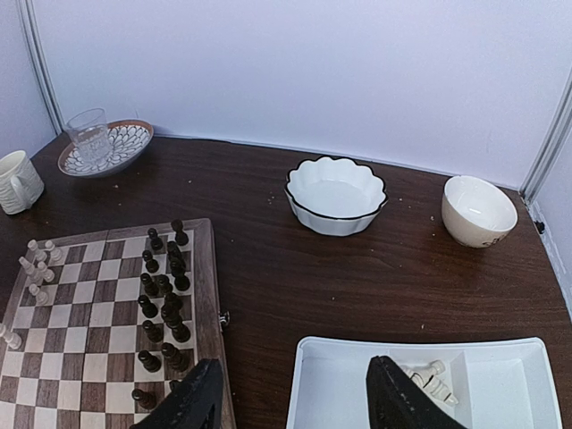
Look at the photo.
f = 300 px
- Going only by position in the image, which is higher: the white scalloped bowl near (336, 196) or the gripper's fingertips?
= the white scalloped bowl near (336, 196)
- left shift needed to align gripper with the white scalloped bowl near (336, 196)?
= no
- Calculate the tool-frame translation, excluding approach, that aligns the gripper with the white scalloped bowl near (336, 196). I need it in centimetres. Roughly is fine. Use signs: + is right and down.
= 7, 7
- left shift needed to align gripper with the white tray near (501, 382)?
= no
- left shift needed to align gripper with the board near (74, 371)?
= yes
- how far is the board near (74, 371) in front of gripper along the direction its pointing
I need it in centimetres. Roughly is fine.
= 7
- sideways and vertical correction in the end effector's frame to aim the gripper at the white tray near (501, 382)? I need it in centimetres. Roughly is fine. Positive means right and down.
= 23, 18
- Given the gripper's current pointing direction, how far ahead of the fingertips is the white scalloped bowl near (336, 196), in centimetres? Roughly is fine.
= 36
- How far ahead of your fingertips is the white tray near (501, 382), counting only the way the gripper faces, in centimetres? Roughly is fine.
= 8
